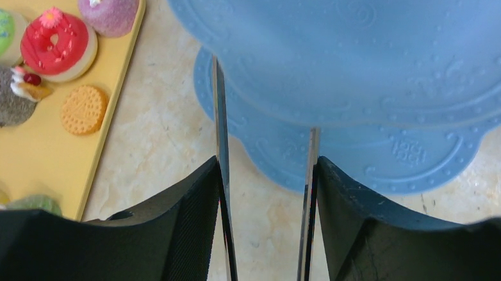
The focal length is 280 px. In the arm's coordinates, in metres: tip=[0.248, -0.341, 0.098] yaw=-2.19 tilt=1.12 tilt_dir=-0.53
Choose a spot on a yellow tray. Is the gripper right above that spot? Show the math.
Yellow tray: pixel (45, 159)
Going straight down, the gripper lands at: (283, 172)
Gap right in the image ≈ -0.235 m
Gap up in the image ≈ 0.016 m
Image right, in the arm's axes = (cos(yaw), sin(yaw)) = (cos(-2.19), sin(-2.19)) = (-0.580, -0.814)
Image up, in the arm's axes = (-sin(yaw), cos(yaw)) = (0.814, -0.580)
Move = gap right * image right + gap up * image up = -0.235 * (-0.580, -0.814) + 0.016 * (0.814, -0.580) = (0.149, 0.182) m
New position = tip + move = (0.248, -0.341) + (0.149, 0.182) = (0.397, -0.159) m
Distance to move = sqrt(0.149^2 + 0.182^2) = 0.235 m
Lined up (within 0.02 m)? 0.235 >= 0.02, so no
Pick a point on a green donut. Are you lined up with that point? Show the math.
Green donut: pixel (6, 40)
Going straight down, the gripper lands at: (283, 172)
Gap right in the image ≈ -0.272 m
Gap up in the image ≈ 0.130 m
Image right, in the arm's axes = (cos(yaw), sin(yaw)) = (cos(-2.19), sin(-2.19)) = (-0.580, -0.814)
Image up, in the arm's axes = (-sin(yaw), cos(yaw)) = (0.814, -0.580)
Move = gap right * image right + gap up * image up = -0.272 * (-0.580, -0.814) + 0.130 * (0.814, -0.580) = (0.264, 0.146) m
New position = tip + move = (0.248, -0.341) + (0.264, 0.146) = (0.512, -0.195) m
Distance to move = sqrt(0.264^2 + 0.146^2) = 0.302 m
Lined up (within 0.02 m)? 0.302 >= 0.02, so no
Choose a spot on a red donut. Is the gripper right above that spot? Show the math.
Red donut: pixel (59, 43)
Going straight down, the gripper lands at: (283, 172)
Gap right in the image ≈ -0.205 m
Gap up in the image ≈ 0.118 m
Image right, in the arm's axes = (cos(yaw), sin(yaw)) = (cos(-2.19), sin(-2.19)) = (-0.580, -0.814)
Image up, in the arm's axes = (-sin(yaw), cos(yaw)) = (0.814, -0.580)
Move = gap right * image right + gap up * image up = -0.205 * (-0.580, -0.814) + 0.118 * (0.814, -0.580) = (0.215, 0.098) m
New position = tip + move = (0.248, -0.341) + (0.215, 0.098) = (0.463, -0.243) m
Distance to move = sqrt(0.215^2 + 0.098^2) = 0.236 m
Lined up (within 0.02 m)? 0.236 >= 0.02, so no
